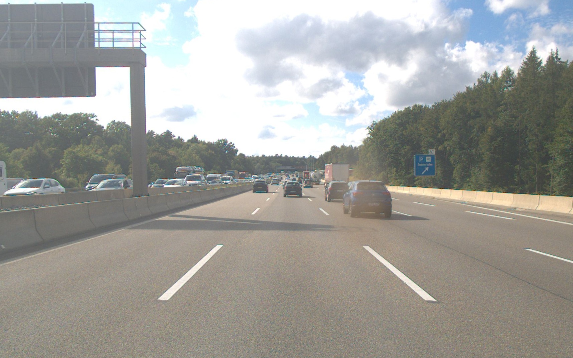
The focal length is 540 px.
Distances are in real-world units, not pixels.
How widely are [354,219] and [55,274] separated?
1439 cm

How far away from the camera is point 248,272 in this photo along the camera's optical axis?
9.20m

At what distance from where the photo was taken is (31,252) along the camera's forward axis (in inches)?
458

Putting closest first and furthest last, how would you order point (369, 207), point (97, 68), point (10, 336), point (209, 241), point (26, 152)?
point (10, 336), point (209, 241), point (369, 207), point (97, 68), point (26, 152)

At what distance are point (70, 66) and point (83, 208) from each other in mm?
11798

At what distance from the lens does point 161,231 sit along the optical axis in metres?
16.6

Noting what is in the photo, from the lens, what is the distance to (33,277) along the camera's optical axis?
345 inches

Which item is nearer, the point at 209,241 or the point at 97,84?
the point at 209,241

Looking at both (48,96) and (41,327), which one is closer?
(41,327)

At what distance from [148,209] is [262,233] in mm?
8908

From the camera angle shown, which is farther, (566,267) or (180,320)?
(566,267)

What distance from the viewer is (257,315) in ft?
20.5

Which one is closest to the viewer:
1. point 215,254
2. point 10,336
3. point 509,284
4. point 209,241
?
point 10,336

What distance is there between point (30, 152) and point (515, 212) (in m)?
71.8

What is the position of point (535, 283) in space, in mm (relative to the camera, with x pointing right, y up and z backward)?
(3783, -1506, -8081)

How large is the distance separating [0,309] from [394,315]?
4.73 m

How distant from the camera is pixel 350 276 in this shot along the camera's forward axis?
29.2ft

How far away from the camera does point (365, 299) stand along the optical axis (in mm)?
7106

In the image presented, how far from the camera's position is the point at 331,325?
5.74 metres

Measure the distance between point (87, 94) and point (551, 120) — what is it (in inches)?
2808

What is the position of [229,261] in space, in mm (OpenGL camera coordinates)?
(-1102, -1510, -10394)

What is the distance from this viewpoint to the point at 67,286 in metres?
8.00

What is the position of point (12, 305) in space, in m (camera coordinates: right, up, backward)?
(-3.38, -1.49, -6.73)
